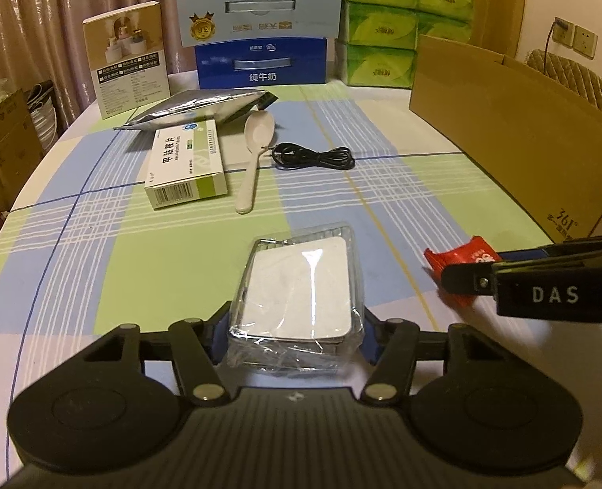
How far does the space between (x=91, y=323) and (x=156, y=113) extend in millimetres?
241

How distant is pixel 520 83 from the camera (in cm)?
20.2

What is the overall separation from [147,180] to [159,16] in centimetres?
33.8

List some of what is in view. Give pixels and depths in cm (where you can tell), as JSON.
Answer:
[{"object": "white pad packet", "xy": [297, 295], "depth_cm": 14.0}, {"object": "green-and-white medicine box", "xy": [186, 168], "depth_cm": 24.0}, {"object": "sachet", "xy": [461, 256], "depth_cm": 17.1}, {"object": "coiled black cable", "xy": [314, 159]}, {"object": "white spoon", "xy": [255, 158], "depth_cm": 29.3}, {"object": "silver foil pouch", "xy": [202, 109], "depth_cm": 29.6}]

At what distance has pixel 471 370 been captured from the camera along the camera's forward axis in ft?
0.20

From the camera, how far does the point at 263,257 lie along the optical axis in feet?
0.52

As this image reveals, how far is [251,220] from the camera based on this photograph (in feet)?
0.77

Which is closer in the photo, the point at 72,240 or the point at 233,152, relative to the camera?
the point at 72,240

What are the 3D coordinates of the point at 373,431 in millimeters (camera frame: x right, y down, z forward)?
(15, 38, 49)

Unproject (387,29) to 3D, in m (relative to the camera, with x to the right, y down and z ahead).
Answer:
(0.155, -0.376, 0.399)

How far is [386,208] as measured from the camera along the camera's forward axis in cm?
24.8

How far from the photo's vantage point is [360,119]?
377 mm

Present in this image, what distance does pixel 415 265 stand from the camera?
20.3 cm

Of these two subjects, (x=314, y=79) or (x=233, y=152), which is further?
(x=314, y=79)

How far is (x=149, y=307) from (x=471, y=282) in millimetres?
197

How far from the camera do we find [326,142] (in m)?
0.33

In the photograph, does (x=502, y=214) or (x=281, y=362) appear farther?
(x=502, y=214)

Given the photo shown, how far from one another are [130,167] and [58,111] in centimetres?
138.0
